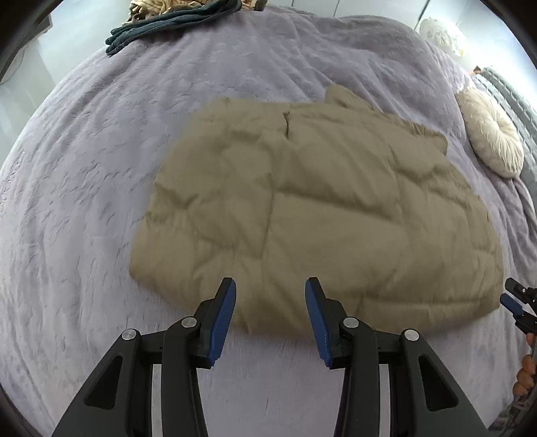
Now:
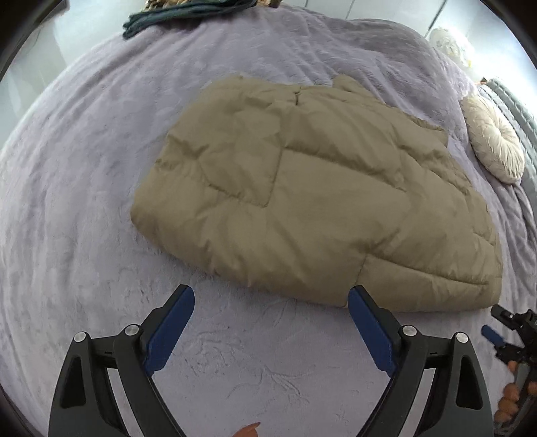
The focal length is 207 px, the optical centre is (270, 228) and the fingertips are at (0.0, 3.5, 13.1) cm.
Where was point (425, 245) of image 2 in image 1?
[422, 278]
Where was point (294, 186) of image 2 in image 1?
[288, 233]
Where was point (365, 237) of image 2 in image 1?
[361, 284]
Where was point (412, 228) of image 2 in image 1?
[410, 265]
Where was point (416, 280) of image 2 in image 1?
[413, 312]
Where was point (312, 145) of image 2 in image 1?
[306, 187]
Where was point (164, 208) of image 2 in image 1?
[161, 268]
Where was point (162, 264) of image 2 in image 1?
[165, 309]
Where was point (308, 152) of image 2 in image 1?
[301, 194]
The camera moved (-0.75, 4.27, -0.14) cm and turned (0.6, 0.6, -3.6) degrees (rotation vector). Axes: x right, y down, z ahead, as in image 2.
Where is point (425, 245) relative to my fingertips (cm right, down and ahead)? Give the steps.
Match in image 1: (422, 278)
Lens distortion: too large to triangulate
Depth ≈ 15.1 cm
Right of the camera ≈ 14.3 cm
Down from the camera ≈ 1.6 cm
From the fingertips = (right, down, depth) − fingertips = (14.3, 1.6, 15.1) − (0.0, 3.5, 13.1) = (14.3, -1.9, 2.0) cm
Between the fingers? no
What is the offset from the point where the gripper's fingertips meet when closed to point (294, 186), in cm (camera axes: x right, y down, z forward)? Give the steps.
Match in image 1: (288, 233)
Lens distortion: small
With the camera's turn undone = (288, 233) rotated by (-0.6, -0.6, 3.6) degrees = (285, 236)
Parallax in y = 236 − 186 = 50 px
Pixels from centre = 236 − 228 = 8 px
Depth = (focal length × move down − pixels from centre × move ahead) / parallax = (207 × 4.27 − 8 × (-0.14)) / 50 = (883.89 − (-1.12)) / 50 = 885.01 / 50 = 17.7 cm
Right of the camera ≈ 2.2 cm
Down from the camera ≈ -3.7 cm
From the fingertips = (right, down, depth) − fingertips = (2.2, -3.7, 17.7) − (0.0, 3.5, 13.1) = (2.2, -7.2, 4.6) cm
Between the fingers? no
